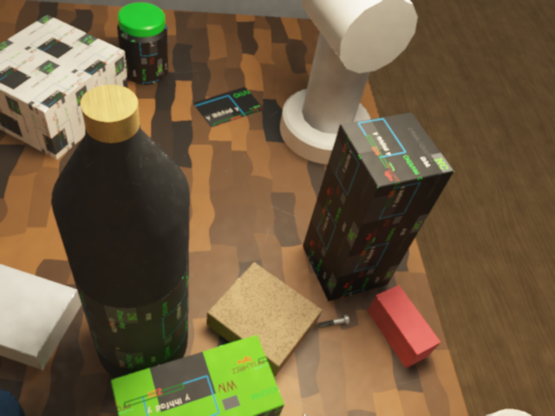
Query: Camera-to-card seen at <228, 107> range in inches?
Result: 30 in
Query: Find the depth of the box seen at <264, 315>. I need it in inches.
Result: 21 in
Query: What's the distance to the block seen at <402, 326> from the camera position in inches?
Result: 22 in
